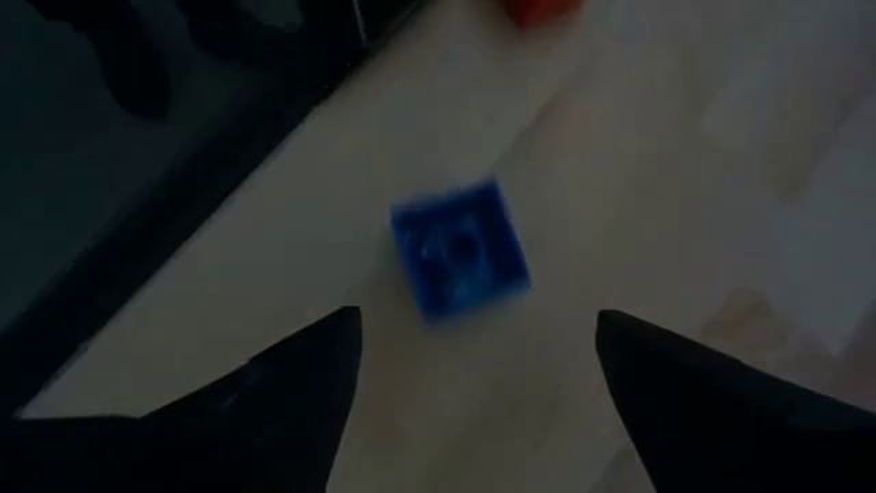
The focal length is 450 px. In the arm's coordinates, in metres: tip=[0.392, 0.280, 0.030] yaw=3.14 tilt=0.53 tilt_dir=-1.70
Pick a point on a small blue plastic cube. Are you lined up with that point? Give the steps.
Small blue plastic cube: pixel (461, 254)
Going straight down, the gripper lands at: (467, 323)
Error right in the picture ≈ -0.004 m
Error up in the picture ≈ 0.019 m
Picture right, in the arm's axes = (cos(yaw), sin(yaw)) = (cos(3.14), sin(3.14)) = (-1.000, 0.002)
Picture up, in the arm's axes = (-sin(yaw), cos(yaw)) = (-0.002, -1.000)
Move = error right * picture right + error up * picture up = -0.004 * (-1.000, 0.002) + 0.019 * (-0.002, -1.000) = (0.004, -0.019) m
Goal = tip + move = (0.392, 0.280) + (0.004, -0.019) = (0.396, 0.261) m
Length of the move = sqrt(0.004^2 + (-0.019)^2) = 0.019 m
Lined up (within 0.02 m)? 0.019 < 0.02, so yes
